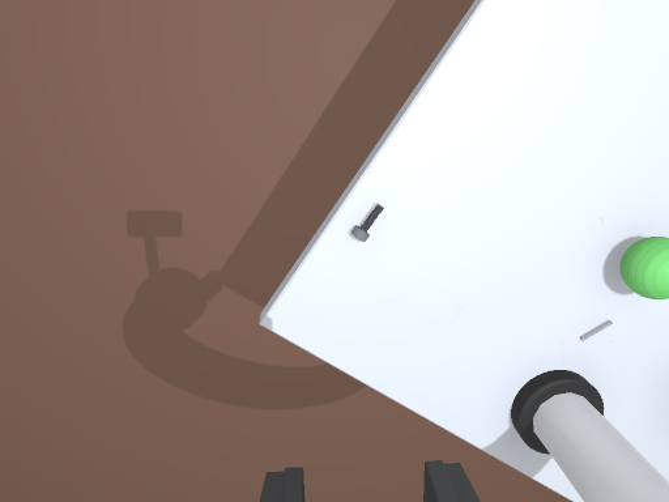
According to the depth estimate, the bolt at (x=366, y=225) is 16.0 in from the camera.
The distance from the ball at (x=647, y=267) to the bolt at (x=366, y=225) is 9.6 in.
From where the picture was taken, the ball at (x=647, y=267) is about 15.9 in away.
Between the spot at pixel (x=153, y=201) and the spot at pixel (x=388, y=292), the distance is 28.9 in.
